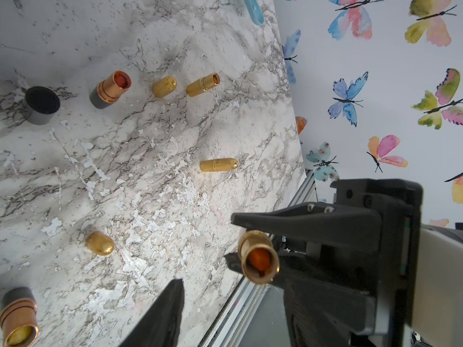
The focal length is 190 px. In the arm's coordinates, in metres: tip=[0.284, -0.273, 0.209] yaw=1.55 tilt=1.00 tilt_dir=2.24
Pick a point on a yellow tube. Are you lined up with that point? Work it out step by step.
Yellow tube: at (18, 318)
Spot straight below the gripper: (109, 240)
Error right in the picture ≈ -0.062 m
Error up in the picture ≈ -0.039 m
Picture right, in the arm's axes = (cos(yaw), sin(yaw)) = (cos(1.55), sin(1.55)) = (0.021, 1.000)
Picture up, in the arm's axes = (-sin(yaw), cos(yaw)) = (-1.000, 0.021)
Move = error right × picture right + error up × picture up = -0.062 × (0.021, 1.000) + (-0.039) × (-1.000, 0.021) = (0.038, -0.063) m
New position = tip + move = (0.284, -0.273) + (0.038, -0.063) = (0.322, -0.336) m
Distance to move = √(0.038² + (-0.063)²) = 0.074 m
Lined up (within 0.02 m)? 0.074 ≥ 0.02, so no
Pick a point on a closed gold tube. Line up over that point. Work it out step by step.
Closed gold tube: at (218, 164)
Spot straight below the gripper: (109, 240)
Error right in the picture ≈ 0.138 m
Error up in the picture ≈ 0.087 m
Picture right, in the arm's axes = (cos(yaw), sin(yaw)) = (cos(1.55), sin(1.55)) = (0.021, 1.000)
Picture up, in the arm's axes = (-sin(yaw), cos(yaw)) = (-1.000, 0.021)
Move = error right × picture right + error up × picture up = 0.138 × (0.021, 1.000) + 0.087 × (-1.000, 0.021) = (-0.084, 0.140) m
New position = tip + move = (0.284, -0.273) + (-0.084, 0.140) = (0.200, -0.133) m
Distance to move = √((-0.084)² + 0.140²) = 0.163 m
Lined up to begin with (within 0.02 m)? 0.163 ≥ 0.02, so no
